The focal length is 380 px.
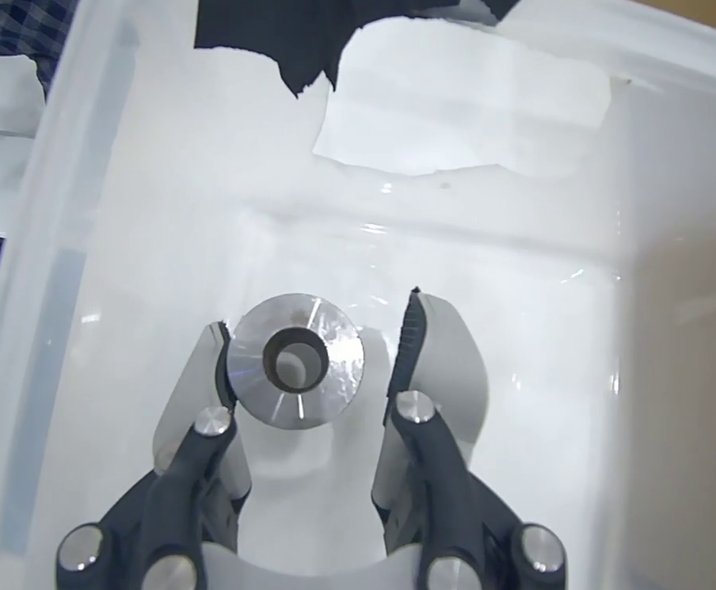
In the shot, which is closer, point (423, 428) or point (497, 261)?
point (423, 428)

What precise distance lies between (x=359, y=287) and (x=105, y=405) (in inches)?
4.41

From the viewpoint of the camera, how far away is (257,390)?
95 millimetres

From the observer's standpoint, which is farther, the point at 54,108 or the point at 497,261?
the point at 497,261

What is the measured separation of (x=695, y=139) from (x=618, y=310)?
0.083 m

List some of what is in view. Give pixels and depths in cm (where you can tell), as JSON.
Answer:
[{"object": "bin", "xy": [33, 254], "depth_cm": 5.5}, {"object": "ring", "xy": [333, 379]}]

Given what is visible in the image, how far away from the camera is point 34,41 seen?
29.9 cm

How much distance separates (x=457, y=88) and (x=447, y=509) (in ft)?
0.602

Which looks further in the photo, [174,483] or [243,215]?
[243,215]

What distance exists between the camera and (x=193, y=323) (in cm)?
14.9

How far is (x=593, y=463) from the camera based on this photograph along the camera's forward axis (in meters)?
0.156

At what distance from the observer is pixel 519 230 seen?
0.561 feet

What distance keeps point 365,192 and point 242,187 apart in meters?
0.052

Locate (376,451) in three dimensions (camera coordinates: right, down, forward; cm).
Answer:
(0.6, 6.2, 14.7)

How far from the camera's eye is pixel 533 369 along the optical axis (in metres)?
0.161

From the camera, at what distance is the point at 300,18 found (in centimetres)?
8.1

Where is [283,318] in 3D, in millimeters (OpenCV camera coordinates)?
(-21, 6, 102)

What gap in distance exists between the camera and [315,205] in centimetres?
16.2
